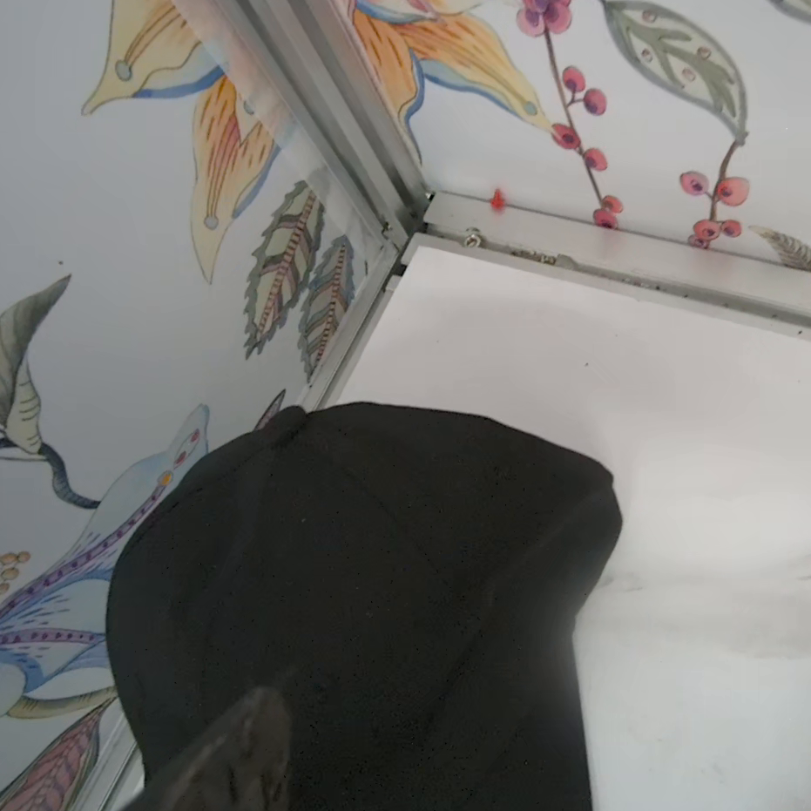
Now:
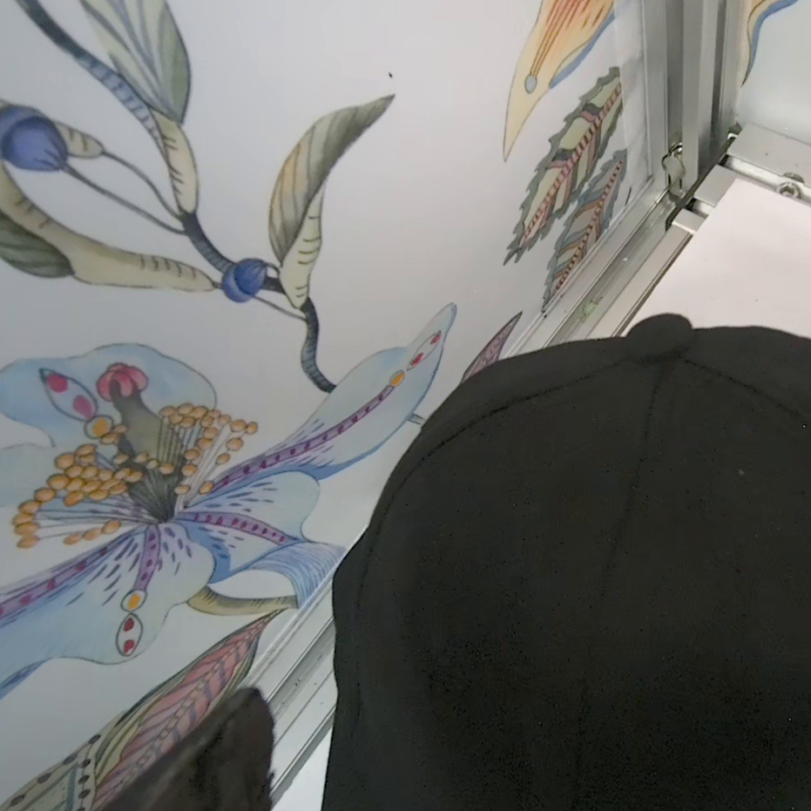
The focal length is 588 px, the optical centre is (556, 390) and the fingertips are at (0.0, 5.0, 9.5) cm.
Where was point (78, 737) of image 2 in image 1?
out of view
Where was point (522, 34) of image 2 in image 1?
[186, 192]
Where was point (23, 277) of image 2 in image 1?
out of view
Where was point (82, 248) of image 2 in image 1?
out of view
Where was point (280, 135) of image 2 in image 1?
out of view
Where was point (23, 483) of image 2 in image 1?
out of view
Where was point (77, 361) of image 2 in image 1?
out of view
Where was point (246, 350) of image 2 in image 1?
out of view
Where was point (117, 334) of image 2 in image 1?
out of view
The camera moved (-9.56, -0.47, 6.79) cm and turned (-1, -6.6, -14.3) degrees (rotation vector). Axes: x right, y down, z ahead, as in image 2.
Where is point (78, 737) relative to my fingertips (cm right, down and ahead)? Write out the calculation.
Same point in image 1: out of view, so can't triangulate
Depth ~ 20.1 cm
Right of the camera ~ -16.4 cm
Down from the camera ~ 11.2 cm
From the fingertips = (right, down, depth) - fingertips = (-16.4, 11.2, 20.1) - (0.0, 5.0, 9.5) = (-16.4, 6.2, 10.6) cm
Between the fingers? no
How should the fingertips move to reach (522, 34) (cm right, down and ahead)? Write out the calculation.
Same point in image 1: (186, 192)
Lens distortion: small
With the camera's turn undone = (186, 192) rotated by (1, 6.6, 14.3) degrees = (329, 119)
Parallax in x = 329 - 522 = -193 px
Pixels from centre = 329 - 556 = -227 px
Depth = (focal length * move right - pixels from centre * move ahead) / parallax = (588 * (-9.56) - (-227) * 6.79) / (-193) = (-5621.28 - (-1541.33)) / (-193) = -4079.95 / (-193) = 21.1 cm
Right of the camera ~ -1.2 cm
Down from the camera ~ -12.0 cm
From the fingertips = (right, down, depth) - fingertips = (-1.2, -12.0, 21.1) - (0.0, 5.0, 9.5) = (-1.2, -17.0, 11.6) cm
Between the fingers? no
